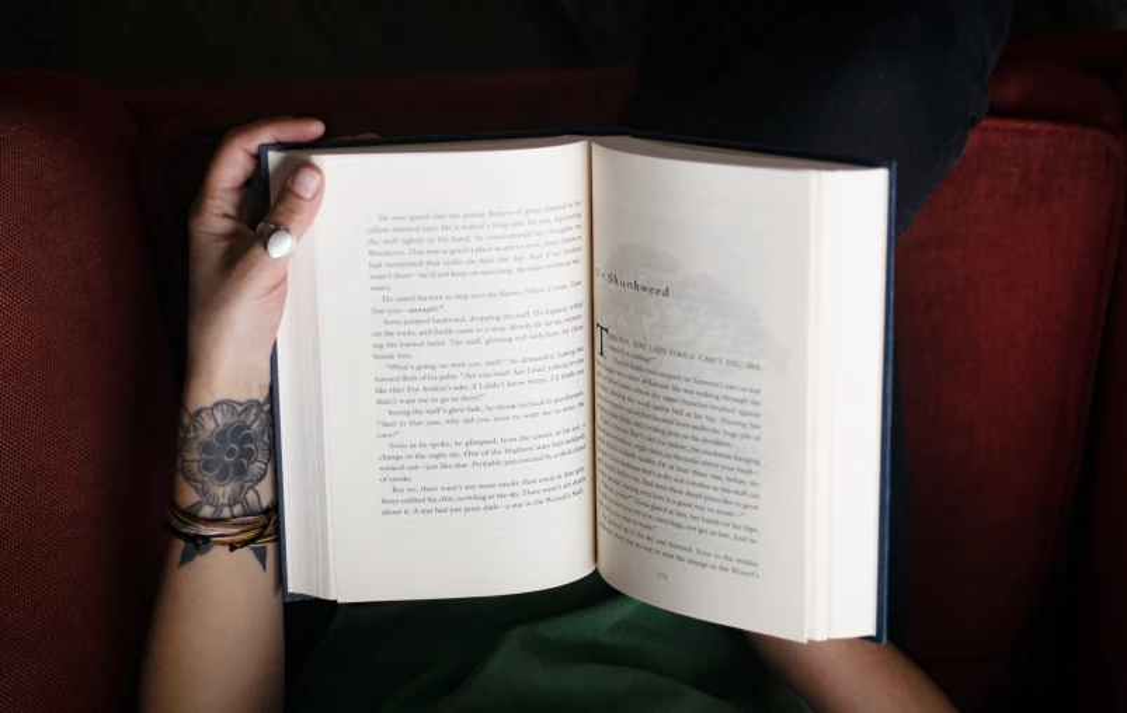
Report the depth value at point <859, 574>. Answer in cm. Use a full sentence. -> Measured from the camera, point <859, 574> is 74.5 cm away.
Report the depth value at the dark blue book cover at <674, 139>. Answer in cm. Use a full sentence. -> Measured from the camera, the dark blue book cover at <674, 139> is 73.4 cm away.
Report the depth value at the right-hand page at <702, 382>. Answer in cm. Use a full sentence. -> Measured from the camera, the right-hand page at <702, 382> is 72.9 cm away.
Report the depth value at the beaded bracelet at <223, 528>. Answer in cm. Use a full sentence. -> Measured from the camera, the beaded bracelet at <223, 528> is 81.2 cm away.
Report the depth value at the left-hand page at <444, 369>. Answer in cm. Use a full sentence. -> Measured from the camera, the left-hand page at <444, 369> is 75.7 cm away.
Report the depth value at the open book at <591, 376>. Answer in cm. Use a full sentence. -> Measured from the camera, the open book at <591, 376> is 77.9 cm away.
